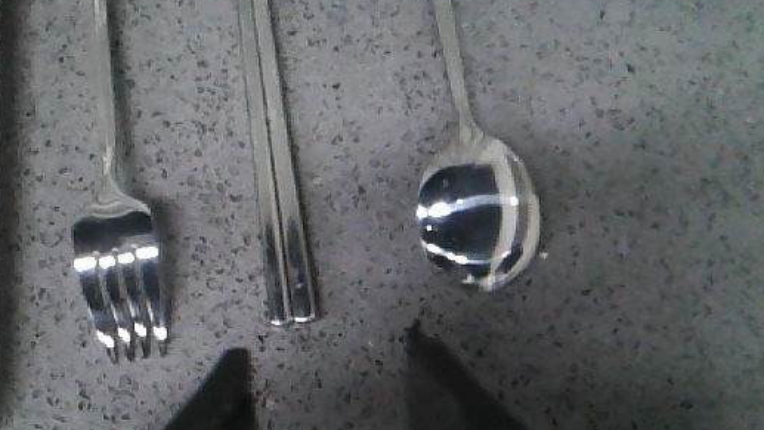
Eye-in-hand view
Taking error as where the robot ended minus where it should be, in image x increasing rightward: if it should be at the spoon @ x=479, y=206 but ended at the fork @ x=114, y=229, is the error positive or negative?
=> Negative.
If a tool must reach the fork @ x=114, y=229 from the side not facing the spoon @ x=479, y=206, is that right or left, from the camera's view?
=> Left.
